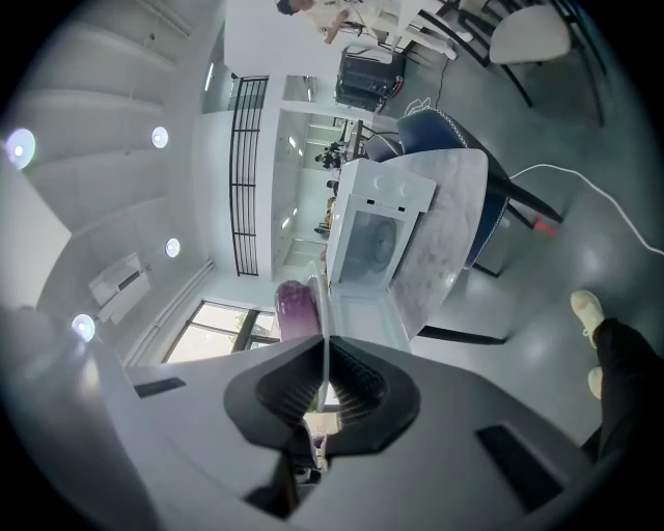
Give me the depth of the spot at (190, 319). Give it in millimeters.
3506
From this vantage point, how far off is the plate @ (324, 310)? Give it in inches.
4.5
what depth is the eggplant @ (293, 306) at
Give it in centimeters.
12.4
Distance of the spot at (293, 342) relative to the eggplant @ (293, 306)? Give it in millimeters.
36
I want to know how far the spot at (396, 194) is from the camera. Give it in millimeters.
390
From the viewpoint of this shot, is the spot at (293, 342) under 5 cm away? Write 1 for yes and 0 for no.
0
